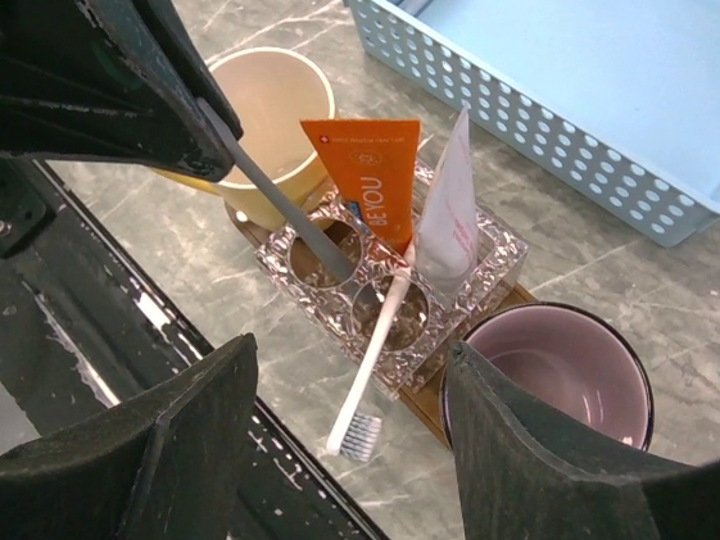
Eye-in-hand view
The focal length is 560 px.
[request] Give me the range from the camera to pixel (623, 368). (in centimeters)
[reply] 24.1 cm
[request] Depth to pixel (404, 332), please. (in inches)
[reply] 10.4 in
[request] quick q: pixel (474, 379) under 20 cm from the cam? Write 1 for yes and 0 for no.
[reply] 1
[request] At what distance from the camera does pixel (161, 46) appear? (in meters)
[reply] 0.165 m
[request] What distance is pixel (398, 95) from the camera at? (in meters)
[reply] 0.420 m
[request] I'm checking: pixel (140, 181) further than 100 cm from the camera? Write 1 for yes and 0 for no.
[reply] 0
